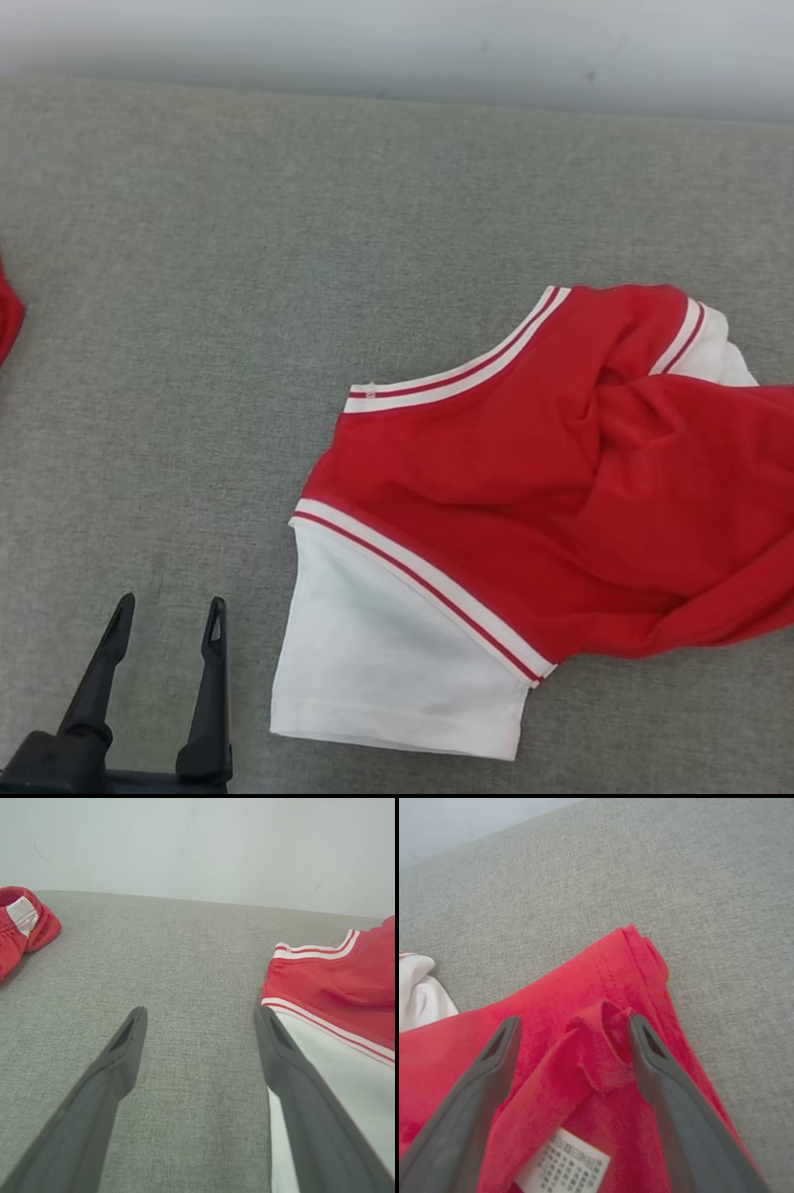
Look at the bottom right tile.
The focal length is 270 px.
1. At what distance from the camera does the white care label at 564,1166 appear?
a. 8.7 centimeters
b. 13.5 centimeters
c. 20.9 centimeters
a
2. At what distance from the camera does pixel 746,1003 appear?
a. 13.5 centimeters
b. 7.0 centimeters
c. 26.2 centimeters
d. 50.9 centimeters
a
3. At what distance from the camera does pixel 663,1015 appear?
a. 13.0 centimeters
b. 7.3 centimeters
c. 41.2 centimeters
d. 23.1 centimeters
a
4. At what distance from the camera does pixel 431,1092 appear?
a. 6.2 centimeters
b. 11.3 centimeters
b
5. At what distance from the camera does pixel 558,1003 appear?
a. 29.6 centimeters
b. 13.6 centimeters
b
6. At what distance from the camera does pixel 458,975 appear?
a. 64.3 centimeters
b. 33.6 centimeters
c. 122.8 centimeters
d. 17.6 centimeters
d
